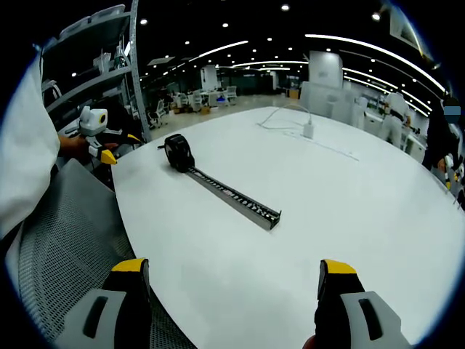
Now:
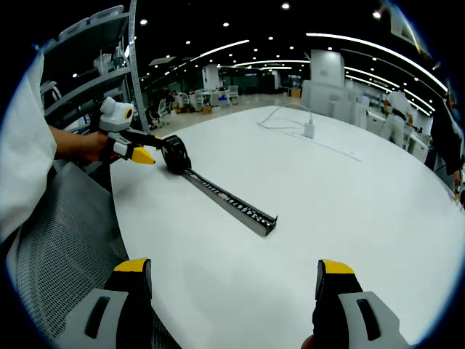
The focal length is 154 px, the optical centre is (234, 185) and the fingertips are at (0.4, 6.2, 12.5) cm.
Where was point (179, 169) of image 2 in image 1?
[183, 167]
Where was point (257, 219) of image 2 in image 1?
[262, 213]
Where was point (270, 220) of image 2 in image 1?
[274, 214]
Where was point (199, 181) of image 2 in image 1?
[203, 178]
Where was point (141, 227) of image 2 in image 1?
[145, 223]
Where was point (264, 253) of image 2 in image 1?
[268, 249]
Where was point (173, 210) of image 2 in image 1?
[178, 206]
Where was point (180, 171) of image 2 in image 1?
[184, 169]
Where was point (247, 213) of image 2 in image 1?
[252, 208]
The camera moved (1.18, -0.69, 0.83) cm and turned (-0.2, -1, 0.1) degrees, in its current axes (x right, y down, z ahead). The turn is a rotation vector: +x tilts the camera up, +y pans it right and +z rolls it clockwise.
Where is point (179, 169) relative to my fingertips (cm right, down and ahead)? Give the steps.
In image 1: (183, 167)
Lens distortion: small
Corrected for the turn = (183, 167) rotated by (0.2, 1, -0.1) degrees = (186, 167)
Shift in x = 186 - 179 = 7 px, too small to triangulate
Depth: about 33.8 cm
Right of the camera: about -12.5 cm
Down from the camera: about -3.5 cm
Offset = (right, down, depth) - fingertips = (-12.5, -3.5, 33.8) - (0.4, 6.2, 12.5) = (-12.9, -9.7, 21.3) cm
Would closing now pinch that exact spot? no
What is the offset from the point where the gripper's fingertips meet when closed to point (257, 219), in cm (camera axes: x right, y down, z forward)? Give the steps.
In image 1: (262, 213)
Lens distortion: small
Corrected for the turn = (262, 213) rotated by (0.2, 1, -0.1) degrees = (265, 212)
Shift in x = 265 - 257 = 8 px, too small to triangulate
Depth: about 21.4 cm
Right of the camera = (x - centre x) * depth / focal length = (257 - 234) * 21.4 / 154 = 3.2 cm
Down from the camera = (y - centre y) * depth / focal length = (219 - 185) * 21.4 / 154 = 4.7 cm
Offset = (right, down, depth) - fingertips = (3.2, 4.7, 21.4) - (0.4, 6.2, 12.5) = (2.8, -1.5, 8.9) cm
Would closing now pinch that exact spot? no
